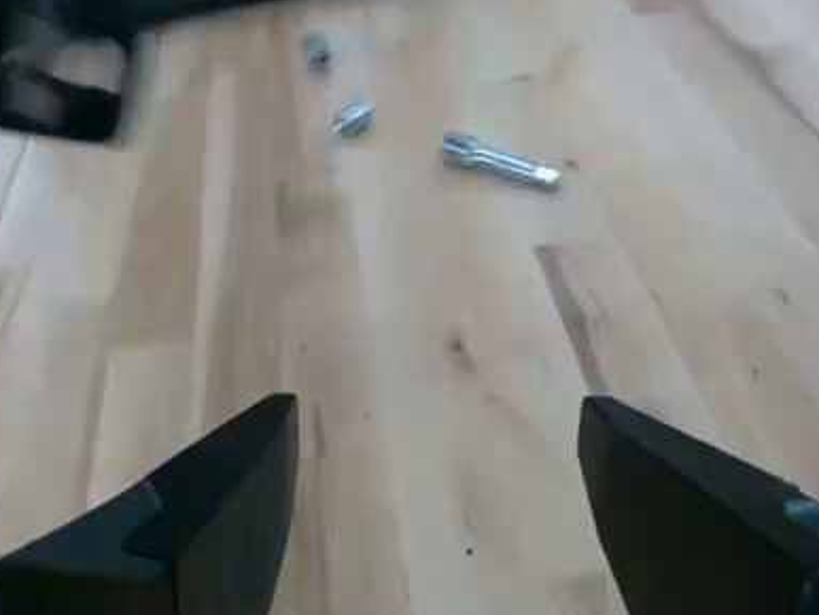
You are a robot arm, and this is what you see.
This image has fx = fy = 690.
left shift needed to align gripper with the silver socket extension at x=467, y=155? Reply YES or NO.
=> NO
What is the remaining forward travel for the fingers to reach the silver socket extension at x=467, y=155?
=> ~302 mm
